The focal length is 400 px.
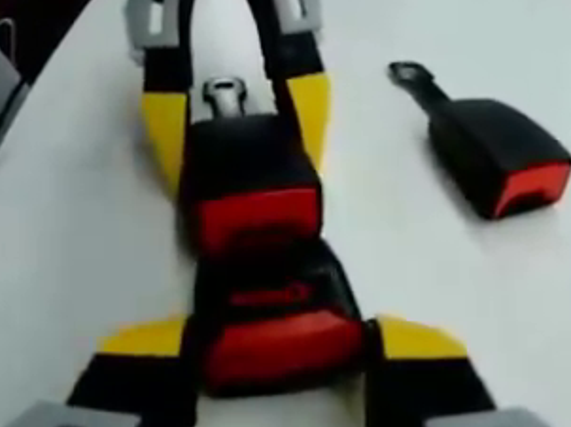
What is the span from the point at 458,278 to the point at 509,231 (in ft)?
0.13

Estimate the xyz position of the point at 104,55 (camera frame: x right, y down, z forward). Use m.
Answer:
(-0.166, -0.140, 0.316)

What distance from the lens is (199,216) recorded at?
13.6cm

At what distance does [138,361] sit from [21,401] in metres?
0.07

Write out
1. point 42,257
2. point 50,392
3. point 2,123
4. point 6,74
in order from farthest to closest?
point 6,74 > point 2,123 > point 42,257 > point 50,392

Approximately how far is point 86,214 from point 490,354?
182mm

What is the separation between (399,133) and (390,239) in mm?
79

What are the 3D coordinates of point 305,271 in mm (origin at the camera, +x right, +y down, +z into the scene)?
(6, 19, 127)

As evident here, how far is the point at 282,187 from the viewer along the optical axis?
0.14 metres

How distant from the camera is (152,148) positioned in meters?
0.21

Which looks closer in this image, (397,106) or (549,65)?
(397,106)

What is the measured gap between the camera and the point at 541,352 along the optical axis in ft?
0.39

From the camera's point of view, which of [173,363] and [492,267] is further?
[492,267]

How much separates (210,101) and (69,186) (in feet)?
0.33

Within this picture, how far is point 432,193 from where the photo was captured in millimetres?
180

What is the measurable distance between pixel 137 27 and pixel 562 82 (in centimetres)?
32.0

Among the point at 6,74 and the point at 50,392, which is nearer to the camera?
the point at 50,392

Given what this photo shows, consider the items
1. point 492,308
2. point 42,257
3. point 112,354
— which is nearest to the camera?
point 112,354

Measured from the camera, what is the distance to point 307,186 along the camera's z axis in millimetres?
140

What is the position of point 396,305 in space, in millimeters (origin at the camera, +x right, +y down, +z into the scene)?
(40, 34, 139)

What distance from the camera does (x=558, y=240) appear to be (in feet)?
0.50

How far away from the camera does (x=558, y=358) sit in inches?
4.50

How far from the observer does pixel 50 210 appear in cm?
17.6
